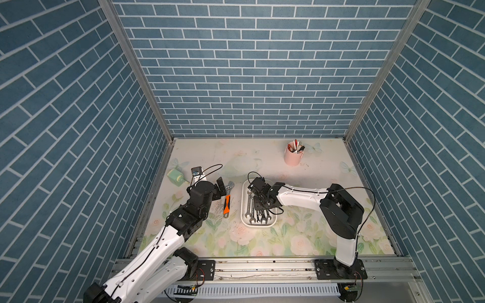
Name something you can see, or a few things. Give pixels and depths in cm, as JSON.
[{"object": "pink pen cup", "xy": [292, 158], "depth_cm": 103.6}]
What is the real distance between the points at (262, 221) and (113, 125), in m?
0.761
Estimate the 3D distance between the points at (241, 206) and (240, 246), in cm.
16.8
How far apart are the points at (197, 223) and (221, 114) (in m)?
0.727
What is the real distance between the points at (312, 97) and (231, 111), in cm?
47.5
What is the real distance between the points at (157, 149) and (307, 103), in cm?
92.5
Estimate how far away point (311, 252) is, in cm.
80.0
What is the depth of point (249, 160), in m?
1.121
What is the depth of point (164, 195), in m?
0.967
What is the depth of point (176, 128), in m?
1.217
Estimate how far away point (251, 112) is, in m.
1.115
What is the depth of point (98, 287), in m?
0.402
